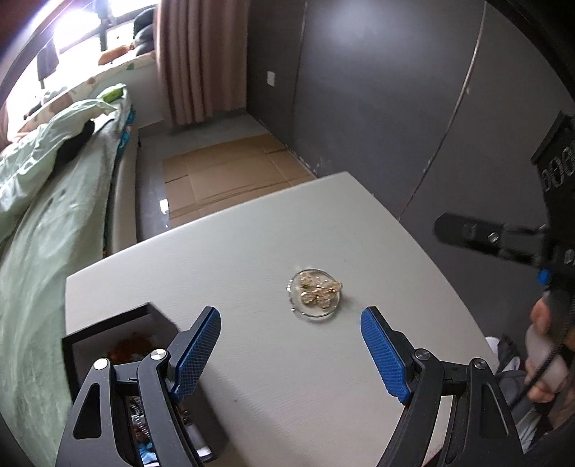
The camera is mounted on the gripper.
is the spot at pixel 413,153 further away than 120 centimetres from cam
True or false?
False
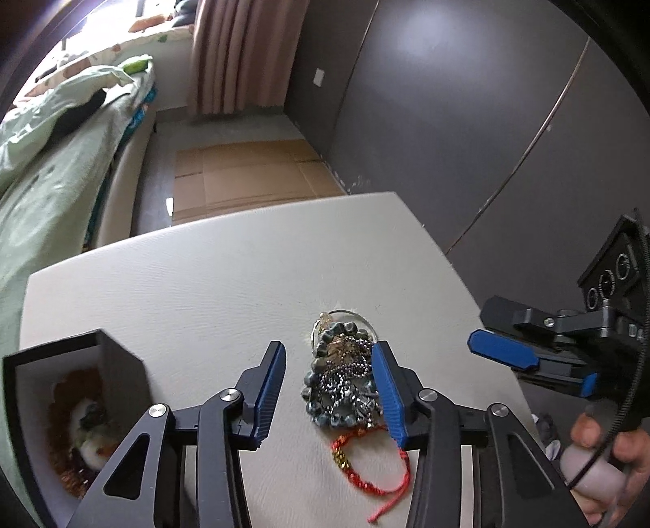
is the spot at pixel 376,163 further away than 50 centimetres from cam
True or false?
True
